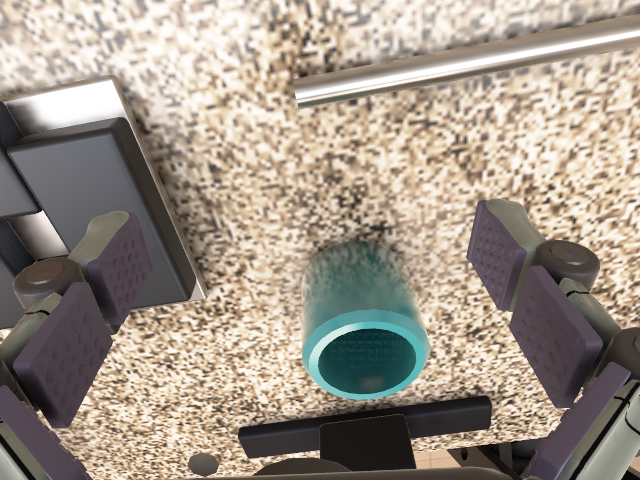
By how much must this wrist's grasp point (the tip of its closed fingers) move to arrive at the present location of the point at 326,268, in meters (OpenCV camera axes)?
(0.007, 0.016, 0.067)

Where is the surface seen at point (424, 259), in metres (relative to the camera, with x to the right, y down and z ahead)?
(0.056, 0.011, 0.229)

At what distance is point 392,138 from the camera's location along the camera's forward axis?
0.19 metres

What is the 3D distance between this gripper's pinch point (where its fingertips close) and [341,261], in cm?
6.8

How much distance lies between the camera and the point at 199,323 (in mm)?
251

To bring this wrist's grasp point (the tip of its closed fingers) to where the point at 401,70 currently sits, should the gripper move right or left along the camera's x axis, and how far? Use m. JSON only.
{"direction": "right", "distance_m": 0.035}

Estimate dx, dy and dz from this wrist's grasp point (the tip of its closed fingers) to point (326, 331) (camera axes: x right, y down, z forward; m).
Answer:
(0.006, 0.041, 0.039)

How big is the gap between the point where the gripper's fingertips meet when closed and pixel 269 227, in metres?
0.08

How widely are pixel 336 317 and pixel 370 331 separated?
0.06m

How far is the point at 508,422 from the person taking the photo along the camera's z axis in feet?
1.04

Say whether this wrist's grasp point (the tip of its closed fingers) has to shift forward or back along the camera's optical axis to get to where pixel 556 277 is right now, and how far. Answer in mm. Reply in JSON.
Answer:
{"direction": "back", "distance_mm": 36}

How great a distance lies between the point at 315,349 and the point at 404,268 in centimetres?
6.5

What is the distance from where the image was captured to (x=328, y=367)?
20.6cm

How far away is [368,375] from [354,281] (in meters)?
0.05

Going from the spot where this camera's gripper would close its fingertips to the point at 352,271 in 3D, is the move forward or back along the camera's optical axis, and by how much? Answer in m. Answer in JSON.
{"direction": "forward", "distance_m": 0.057}

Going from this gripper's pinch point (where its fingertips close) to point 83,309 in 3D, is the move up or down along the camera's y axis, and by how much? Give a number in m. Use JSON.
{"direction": "down", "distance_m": 0.019}

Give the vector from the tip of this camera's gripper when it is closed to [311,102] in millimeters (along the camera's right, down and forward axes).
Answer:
(0, -53, 30)

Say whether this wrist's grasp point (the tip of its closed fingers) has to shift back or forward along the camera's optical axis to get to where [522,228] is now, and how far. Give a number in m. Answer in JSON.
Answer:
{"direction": "back", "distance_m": 0.022}

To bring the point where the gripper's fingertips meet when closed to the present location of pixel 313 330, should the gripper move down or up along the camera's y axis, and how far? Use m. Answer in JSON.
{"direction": "down", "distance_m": 0.041}

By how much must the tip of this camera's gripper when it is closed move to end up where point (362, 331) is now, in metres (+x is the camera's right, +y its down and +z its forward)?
(0.027, 0.053, 0.097)
